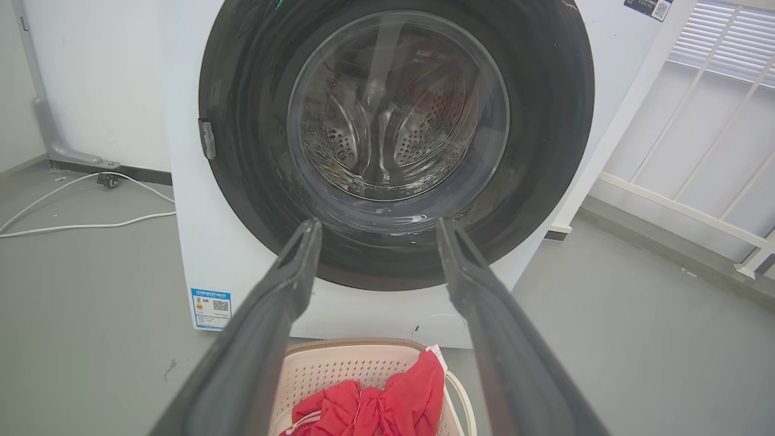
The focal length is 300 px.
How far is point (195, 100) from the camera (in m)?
0.365
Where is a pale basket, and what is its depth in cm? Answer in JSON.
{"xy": [324, 362], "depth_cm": 50.7}
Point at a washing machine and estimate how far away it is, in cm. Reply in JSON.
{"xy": [372, 115], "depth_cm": 45.6}
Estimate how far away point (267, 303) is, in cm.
7.4
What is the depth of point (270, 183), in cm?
41.8
